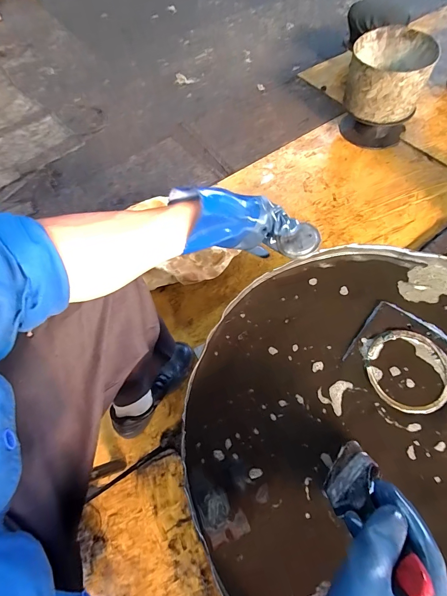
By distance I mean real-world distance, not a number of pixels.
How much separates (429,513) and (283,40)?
2.17m

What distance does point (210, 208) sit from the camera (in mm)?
427

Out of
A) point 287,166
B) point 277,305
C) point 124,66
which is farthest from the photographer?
point 124,66

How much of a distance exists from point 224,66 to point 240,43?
0.786 feet

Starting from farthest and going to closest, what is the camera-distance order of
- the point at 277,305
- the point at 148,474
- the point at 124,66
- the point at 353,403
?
the point at 124,66, the point at 148,474, the point at 277,305, the point at 353,403

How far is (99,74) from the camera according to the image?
1.62 meters

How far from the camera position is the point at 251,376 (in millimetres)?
476

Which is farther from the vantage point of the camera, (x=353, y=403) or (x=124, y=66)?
(x=124, y=66)

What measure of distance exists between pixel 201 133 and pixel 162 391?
1.14 meters

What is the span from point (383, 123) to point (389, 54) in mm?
301

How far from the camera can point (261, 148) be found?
132.4cm

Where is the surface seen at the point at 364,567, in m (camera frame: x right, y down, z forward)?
(0.107, 0.203, 0.238)

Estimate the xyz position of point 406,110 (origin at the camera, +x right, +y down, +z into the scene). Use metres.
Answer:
(0.681, -0.699, 1.167)

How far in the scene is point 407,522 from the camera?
268 millimetres

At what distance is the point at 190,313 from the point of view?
3.223 feet

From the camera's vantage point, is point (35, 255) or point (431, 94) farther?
point (431, 94)

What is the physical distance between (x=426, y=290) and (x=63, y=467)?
24.16 inches

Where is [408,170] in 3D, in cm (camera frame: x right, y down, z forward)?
(71.4, -49.1, 120.6)

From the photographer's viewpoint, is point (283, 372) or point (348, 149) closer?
point (283, 372)

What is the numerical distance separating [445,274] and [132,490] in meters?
0.81

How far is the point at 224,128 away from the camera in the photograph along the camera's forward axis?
4.598 feet

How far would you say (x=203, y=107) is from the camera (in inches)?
58.03

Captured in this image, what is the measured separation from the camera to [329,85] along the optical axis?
1510 millimetres
